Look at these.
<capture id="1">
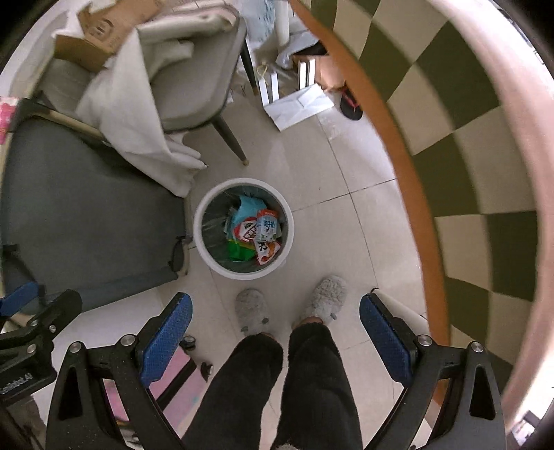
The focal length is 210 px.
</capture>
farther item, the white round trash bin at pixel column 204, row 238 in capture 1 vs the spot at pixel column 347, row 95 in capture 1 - The spot at pixel column 347, row 95 in capture 1
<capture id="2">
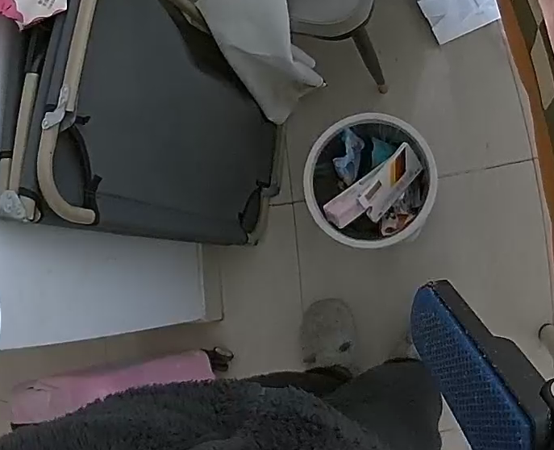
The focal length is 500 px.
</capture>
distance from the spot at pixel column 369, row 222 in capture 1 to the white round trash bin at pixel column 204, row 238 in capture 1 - 573 millimeters
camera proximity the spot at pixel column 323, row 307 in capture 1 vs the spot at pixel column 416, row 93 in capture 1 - The spot at pixel column 416, row 93 in capture 1
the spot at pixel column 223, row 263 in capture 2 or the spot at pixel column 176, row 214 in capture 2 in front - The spot at pixel column 176, row 214 in capture 2
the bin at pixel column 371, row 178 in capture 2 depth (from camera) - 908 millimeters
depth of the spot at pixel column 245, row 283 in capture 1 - 757 millimeters
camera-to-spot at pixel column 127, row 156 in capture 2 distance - 729 millimeters
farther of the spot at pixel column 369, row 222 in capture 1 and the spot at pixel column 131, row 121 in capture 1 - The spot at pixel column 369, row 222 in capture 1
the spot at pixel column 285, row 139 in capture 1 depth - 752 millimeters
